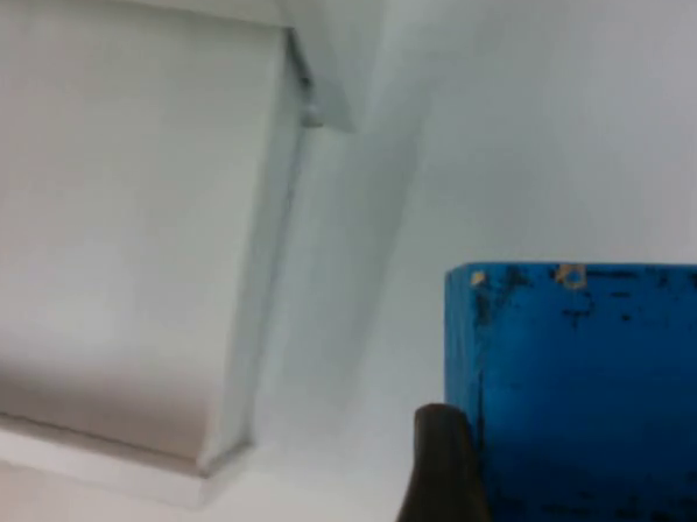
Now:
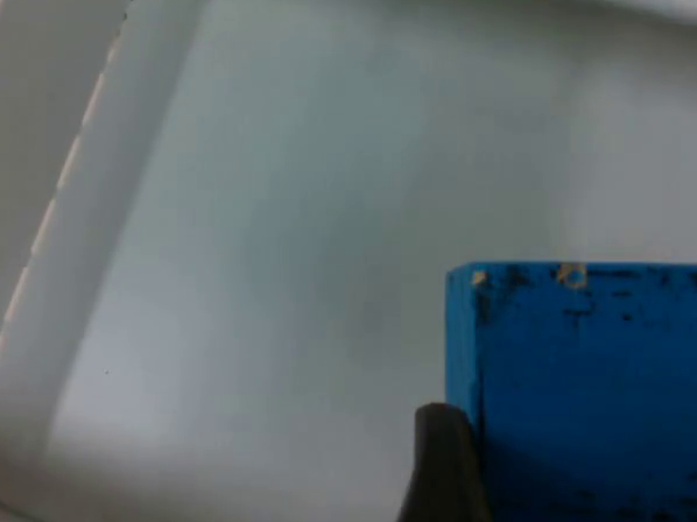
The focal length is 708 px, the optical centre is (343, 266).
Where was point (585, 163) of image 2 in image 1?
[36, 78]
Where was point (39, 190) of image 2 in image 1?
out of view
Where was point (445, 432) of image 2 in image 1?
on the gripper
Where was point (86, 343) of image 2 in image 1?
out of view
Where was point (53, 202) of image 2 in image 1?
out of view
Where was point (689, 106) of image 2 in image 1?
[99, 34]
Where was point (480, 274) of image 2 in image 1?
moved
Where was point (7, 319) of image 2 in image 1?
out of view
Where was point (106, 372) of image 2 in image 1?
out of view
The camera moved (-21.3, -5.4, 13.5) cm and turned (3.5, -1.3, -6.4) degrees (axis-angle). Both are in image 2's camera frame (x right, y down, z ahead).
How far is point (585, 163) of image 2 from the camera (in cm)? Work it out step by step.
In image 1: (36, 78)
Lens distortion: small
Corrected for the turn = (36, 78) rotated by (-3.5, 1.3, 6.4) degrees = (79, 94)
Shift in x = 79 − 585 = -506 px
Pixels from centre = 79 − 343 = -264 px
Depth = (focal length × move right − pixels from centre × move ahead) ÷ shift = (708 × (-21.3) − (-264) × 13.5) ÷ (-506) = (-15080.4 − (-3564)) ÷ (-506) = -11516.4 ÷ (-506) = 22.8 cm
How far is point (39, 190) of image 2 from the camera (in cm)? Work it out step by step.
In image 1: out of view, so can't triangulate
Estimated depth ≈ 25.3 cm
